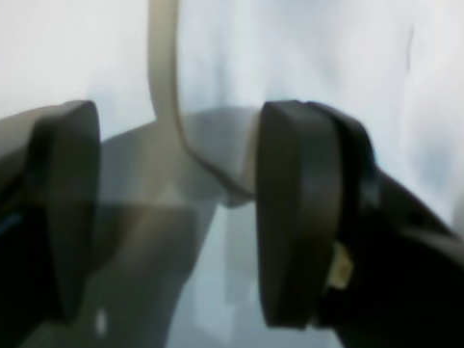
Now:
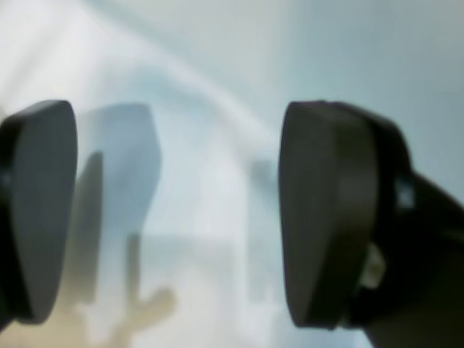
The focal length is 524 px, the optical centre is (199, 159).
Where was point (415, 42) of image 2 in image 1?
out of view
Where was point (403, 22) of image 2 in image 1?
out of view
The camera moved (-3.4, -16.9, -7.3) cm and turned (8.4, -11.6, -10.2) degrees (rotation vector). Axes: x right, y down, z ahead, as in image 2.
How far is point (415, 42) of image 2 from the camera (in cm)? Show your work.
Match in image 1: out of view, so can't triangulate
Depth by eye ≈ 20.5 cm
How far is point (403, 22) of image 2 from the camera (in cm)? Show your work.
Match in image 1: out of view, so can't triangulate
Depth by eye ≈ 20.3 cm
